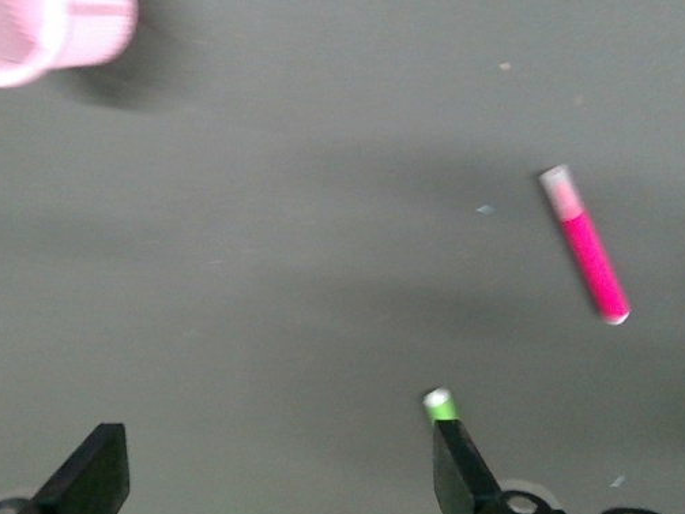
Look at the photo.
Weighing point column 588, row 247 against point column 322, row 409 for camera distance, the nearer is point column 588, row 247.
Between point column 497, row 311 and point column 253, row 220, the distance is 200 millimeters.
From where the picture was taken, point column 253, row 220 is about 388 millimeters away.
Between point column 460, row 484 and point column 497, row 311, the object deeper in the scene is point column 497, row 311.
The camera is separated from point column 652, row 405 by 446 millimeters.
